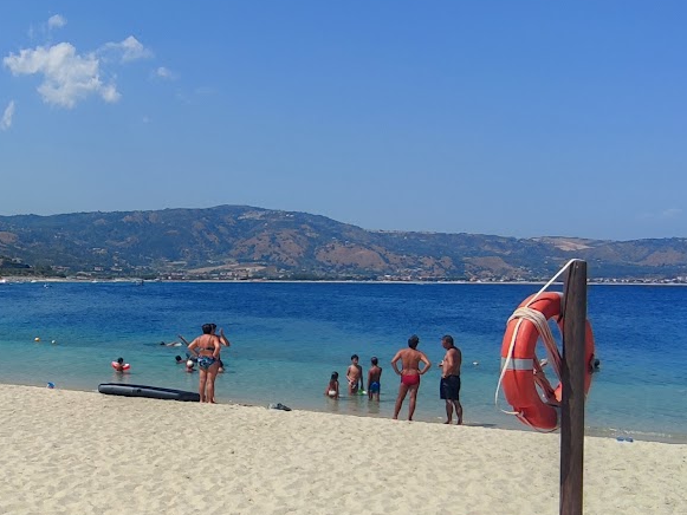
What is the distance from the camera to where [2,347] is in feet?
86.7

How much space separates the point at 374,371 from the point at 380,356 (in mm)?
14149

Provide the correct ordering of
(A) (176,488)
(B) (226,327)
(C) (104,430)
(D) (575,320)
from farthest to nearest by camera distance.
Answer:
(B) (226,327) → (C) (104,430) → (A) (176,488) → (D) (575,320)

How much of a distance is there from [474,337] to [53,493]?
38.5 metres

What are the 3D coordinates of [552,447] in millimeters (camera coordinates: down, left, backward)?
(2349, -2426, -10286)

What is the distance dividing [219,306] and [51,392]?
53.7m

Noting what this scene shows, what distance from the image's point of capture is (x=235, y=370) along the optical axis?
22.4 metres

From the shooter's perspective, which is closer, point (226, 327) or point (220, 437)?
point (220, 437)

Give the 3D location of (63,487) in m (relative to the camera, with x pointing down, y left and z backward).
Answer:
(2.03, 2.46, -6.54)

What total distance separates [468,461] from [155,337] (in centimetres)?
2695

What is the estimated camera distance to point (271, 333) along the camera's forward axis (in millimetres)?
38721

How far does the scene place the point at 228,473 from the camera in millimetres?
7592

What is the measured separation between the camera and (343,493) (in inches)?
280

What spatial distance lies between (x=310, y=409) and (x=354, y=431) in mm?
5685

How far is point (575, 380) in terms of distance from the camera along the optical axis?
4635mm

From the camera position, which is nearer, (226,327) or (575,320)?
(575,320)

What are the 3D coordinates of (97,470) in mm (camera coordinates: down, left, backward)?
(2063, 2367, -7240)

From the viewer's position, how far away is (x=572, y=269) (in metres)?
4.65

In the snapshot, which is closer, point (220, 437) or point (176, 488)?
point (176, 488)

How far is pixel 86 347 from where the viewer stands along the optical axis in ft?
90.8

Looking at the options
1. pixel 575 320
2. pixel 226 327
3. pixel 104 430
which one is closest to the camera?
pixel 575 320

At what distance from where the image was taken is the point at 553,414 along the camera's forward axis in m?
4.80

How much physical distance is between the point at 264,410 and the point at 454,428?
2.87 metres
